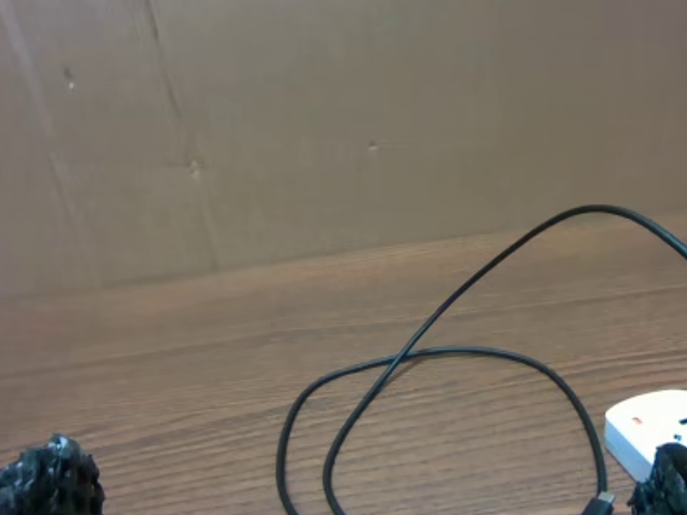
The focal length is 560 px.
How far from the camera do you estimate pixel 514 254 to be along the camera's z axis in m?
0.56

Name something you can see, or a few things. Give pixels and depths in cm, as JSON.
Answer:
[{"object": "brown cardboard wall", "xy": [346, 97], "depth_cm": 57.7}]

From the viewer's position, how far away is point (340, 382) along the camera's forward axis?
42.3cm

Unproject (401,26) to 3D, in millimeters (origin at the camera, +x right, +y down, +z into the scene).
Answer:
(58, -225, 549)

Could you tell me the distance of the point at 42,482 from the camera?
0.08 metres

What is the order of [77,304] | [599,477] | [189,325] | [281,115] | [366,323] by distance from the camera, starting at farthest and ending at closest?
[77,304] → [281,115] → [189,325] → [366,323] → [599,477]

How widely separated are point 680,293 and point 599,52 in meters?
0.26

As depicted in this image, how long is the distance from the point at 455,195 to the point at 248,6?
28.2cm

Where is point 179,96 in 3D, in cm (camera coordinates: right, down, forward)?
(-16.5, -16.3, 58.3)

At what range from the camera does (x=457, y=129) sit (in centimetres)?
58.6

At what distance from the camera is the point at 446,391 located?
0.39 meters

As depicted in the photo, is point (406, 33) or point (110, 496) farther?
point (406, 33)

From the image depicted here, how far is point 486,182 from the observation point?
60.7 centimetres

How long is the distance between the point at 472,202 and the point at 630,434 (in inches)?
14.13

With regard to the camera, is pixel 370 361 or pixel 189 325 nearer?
pixel 370 361

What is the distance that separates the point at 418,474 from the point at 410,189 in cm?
35.0

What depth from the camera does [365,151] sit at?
1.962 ft

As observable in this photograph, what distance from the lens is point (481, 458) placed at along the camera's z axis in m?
0.33
